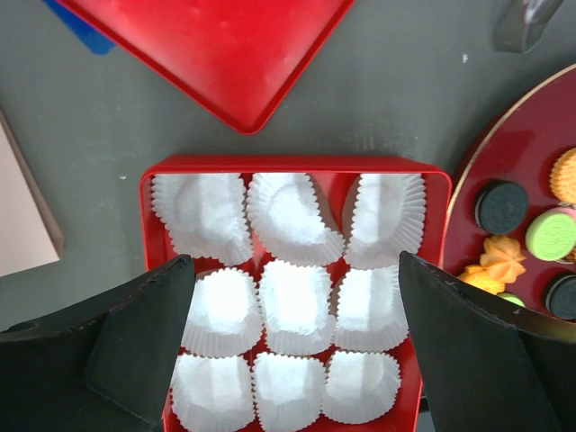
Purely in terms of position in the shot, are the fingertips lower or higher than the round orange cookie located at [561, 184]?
lower

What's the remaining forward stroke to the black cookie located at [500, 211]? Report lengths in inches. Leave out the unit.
4.5

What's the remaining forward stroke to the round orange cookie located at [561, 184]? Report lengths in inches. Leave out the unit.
5.2

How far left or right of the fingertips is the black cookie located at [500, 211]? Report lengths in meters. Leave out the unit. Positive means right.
0.173

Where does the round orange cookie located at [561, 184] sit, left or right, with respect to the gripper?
right

